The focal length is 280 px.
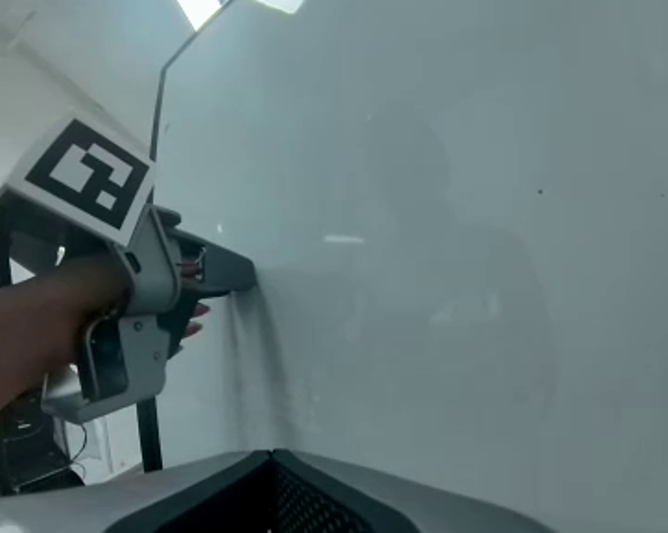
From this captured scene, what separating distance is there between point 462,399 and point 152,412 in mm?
377

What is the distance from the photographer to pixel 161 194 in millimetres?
360

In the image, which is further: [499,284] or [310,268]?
[310,268]

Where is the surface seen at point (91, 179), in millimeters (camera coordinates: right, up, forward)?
(-109, 46, 99)

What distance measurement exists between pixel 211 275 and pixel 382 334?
0.127 metres

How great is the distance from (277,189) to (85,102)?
3.052m

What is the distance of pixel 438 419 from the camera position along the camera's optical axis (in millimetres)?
162

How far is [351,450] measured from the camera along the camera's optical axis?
18.1 cm

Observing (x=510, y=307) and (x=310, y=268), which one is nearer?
(x=510, y=307)

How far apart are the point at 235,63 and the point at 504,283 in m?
0.395

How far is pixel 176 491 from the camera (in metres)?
0.053

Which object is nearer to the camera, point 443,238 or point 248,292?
point 443,238

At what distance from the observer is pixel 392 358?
0.183 meters

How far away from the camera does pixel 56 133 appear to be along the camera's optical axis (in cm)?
8.5

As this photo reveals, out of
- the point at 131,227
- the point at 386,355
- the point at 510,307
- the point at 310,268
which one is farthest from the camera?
the point at 310,268

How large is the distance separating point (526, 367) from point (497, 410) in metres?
0.030

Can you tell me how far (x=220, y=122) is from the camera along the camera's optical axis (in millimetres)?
316

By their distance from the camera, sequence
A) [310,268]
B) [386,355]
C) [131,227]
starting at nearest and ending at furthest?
[131,227]
[386,355]
[310,268]

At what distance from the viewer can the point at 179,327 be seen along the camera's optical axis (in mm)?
188

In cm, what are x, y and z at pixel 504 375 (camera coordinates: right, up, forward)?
(10.4, -6.0, 15.2)

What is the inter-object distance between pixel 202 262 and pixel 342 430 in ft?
0.527

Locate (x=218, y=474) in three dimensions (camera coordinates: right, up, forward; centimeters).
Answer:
(-3.4, -6.5, 6.6)

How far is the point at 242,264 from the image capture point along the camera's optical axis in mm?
222
